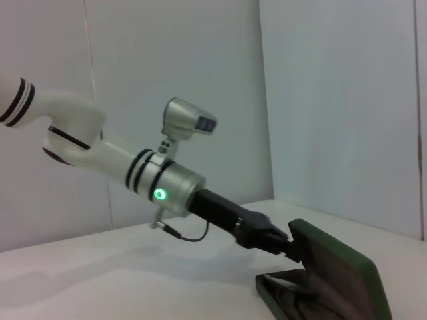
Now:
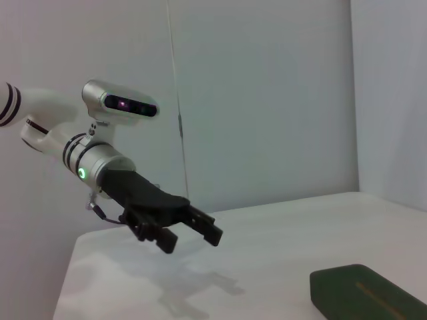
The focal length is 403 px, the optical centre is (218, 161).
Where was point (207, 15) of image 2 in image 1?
[126, 32]
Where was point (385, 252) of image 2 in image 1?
hidden
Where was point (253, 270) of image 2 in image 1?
[177, 275]
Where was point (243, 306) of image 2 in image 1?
[166, 308]
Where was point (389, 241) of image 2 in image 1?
hidden
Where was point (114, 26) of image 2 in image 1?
[29, 40]
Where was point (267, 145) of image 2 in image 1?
[189, 157]
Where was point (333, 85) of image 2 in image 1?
[248, 101]
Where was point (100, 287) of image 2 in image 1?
[19, 304]
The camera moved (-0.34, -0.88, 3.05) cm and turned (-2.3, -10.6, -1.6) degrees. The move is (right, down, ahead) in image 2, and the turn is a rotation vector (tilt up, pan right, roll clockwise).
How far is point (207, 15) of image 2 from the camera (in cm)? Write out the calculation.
Match in image 1: (126, 32)
Lens distortion: small
Corrected for the turn = (126, 32) rotated by (2.3, 10.6, 1.6) degrees = (205, 16)
Shift in x = 205 - 207 = -2 px, too small to triangulate
Estimated depth ≈ 77.5 cm
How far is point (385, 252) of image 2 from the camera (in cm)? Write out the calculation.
Match in image 1: hidden, so can't triangulate
Estimated depth ≈ 56.3 cm
